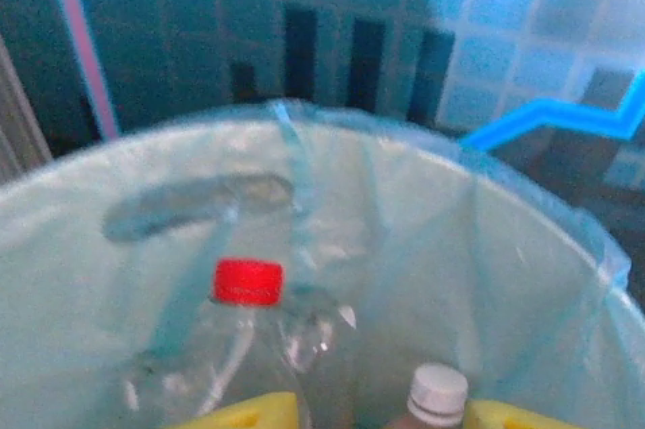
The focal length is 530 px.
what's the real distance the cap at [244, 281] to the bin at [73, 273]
3.1 inches
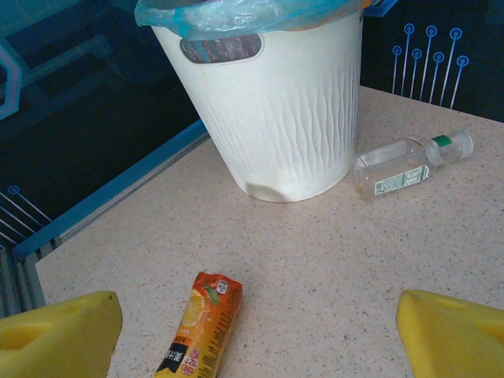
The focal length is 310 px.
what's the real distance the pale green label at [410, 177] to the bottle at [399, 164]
0.9 inches
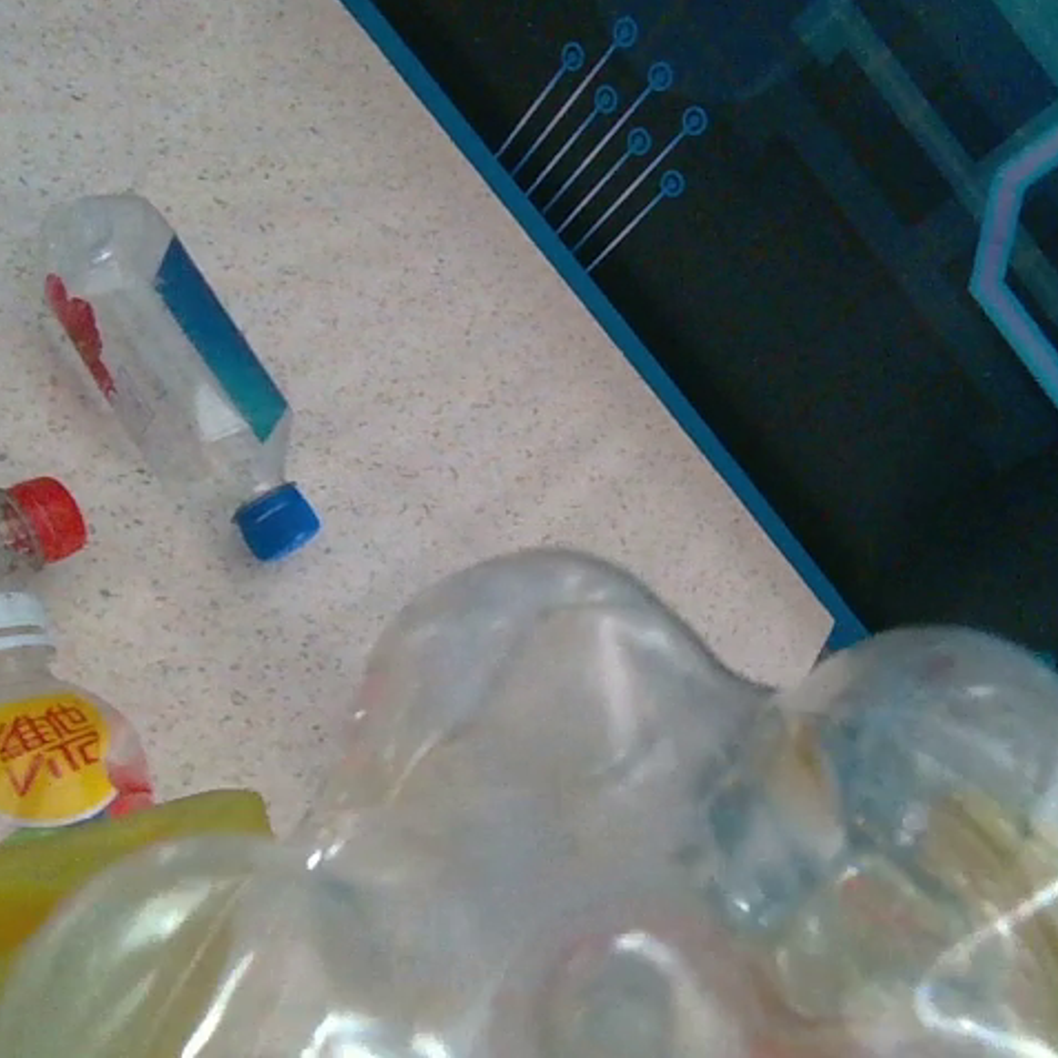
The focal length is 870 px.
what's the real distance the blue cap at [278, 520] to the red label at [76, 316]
4.5 inches
